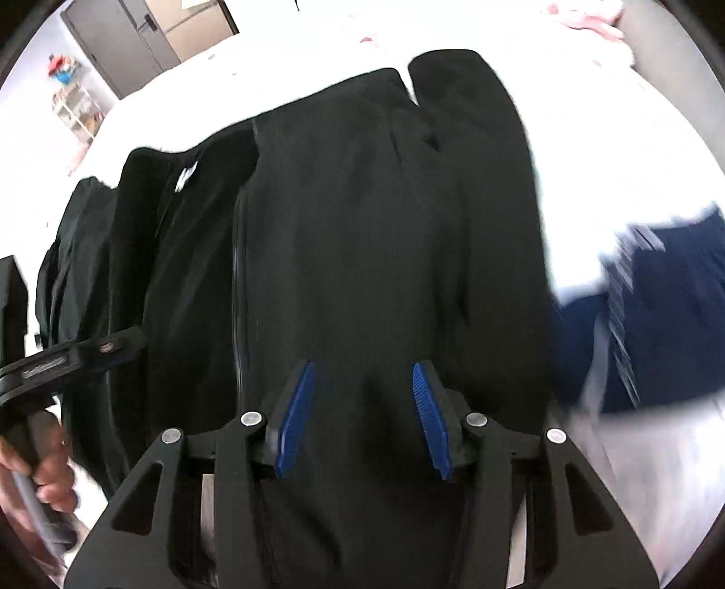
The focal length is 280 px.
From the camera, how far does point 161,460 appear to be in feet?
0.17

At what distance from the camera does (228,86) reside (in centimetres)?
51.5

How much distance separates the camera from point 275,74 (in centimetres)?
50.8

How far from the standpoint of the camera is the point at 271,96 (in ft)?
1.55

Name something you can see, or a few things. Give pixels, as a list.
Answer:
- white bed cover [612, 159]
- navy garment [657, 317]
- black jacket [363, 227]

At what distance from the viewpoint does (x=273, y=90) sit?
48.1cm
